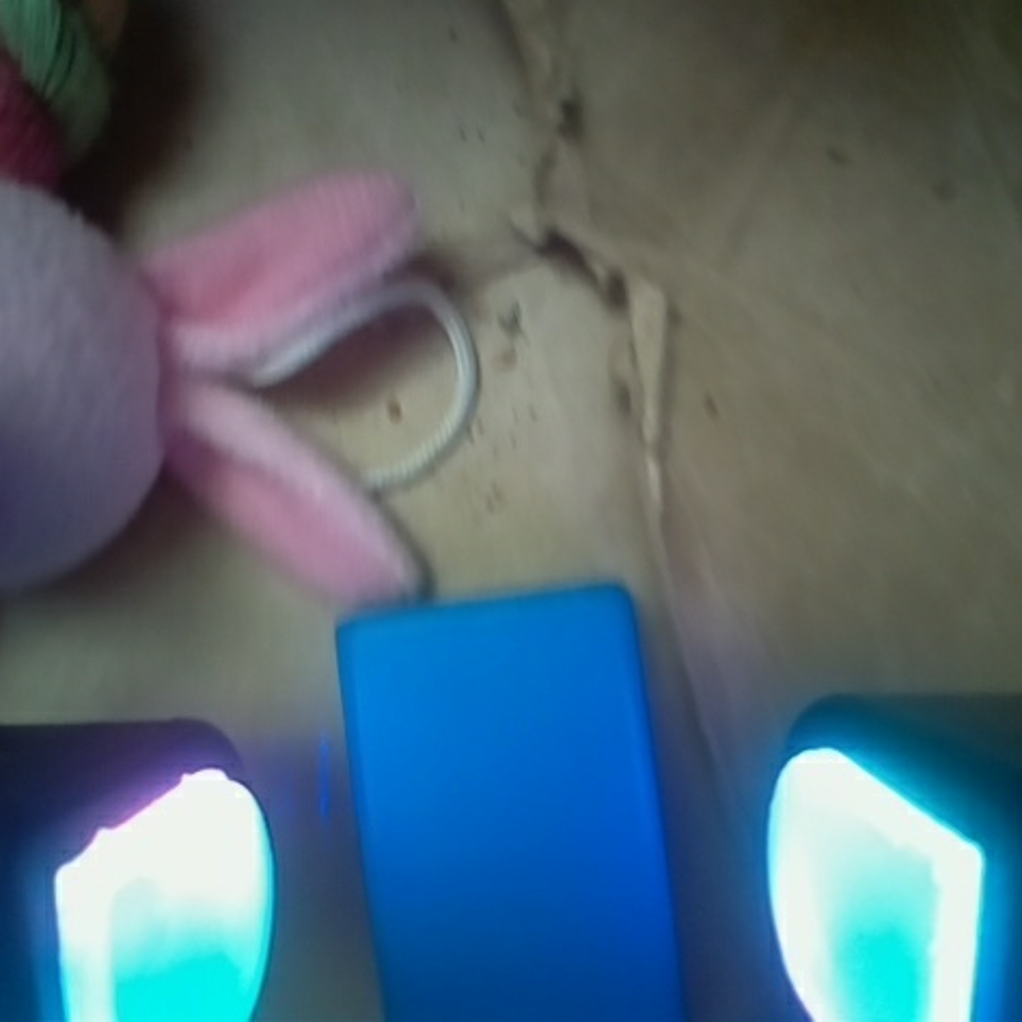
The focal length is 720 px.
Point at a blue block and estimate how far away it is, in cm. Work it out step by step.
Pixel: (496, 714)
Endpoints: (362, 836), (659, 799)
Size in the image = sqrt((659 - 362)^2 + (836 - 799)^2) = 299 px
True size: about 2.9 cm
Distance = focal length * true size / size in the image = 720 * 2.9 / 299 = 7.0 cm
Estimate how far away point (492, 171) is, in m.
0.083
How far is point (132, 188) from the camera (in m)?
0.082
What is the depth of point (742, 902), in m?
0.077
